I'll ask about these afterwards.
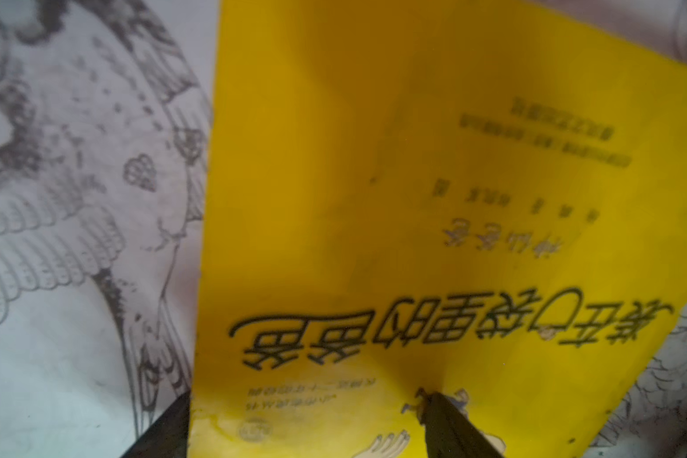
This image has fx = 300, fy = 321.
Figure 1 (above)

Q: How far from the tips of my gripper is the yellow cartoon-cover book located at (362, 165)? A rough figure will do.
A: ~73mm
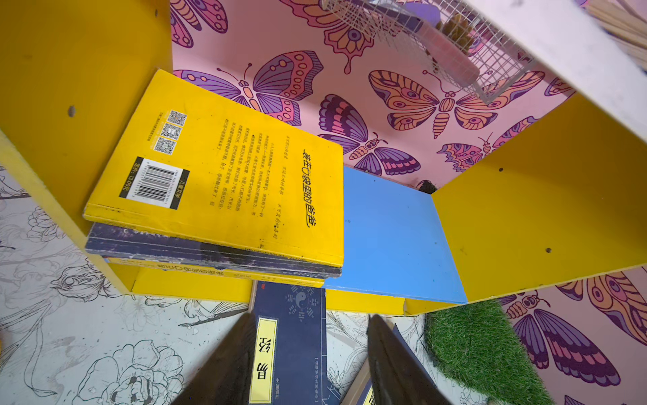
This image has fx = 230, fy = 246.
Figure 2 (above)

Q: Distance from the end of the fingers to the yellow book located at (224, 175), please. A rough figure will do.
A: ~152mm
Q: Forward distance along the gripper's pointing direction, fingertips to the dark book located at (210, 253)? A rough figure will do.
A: ~85mm
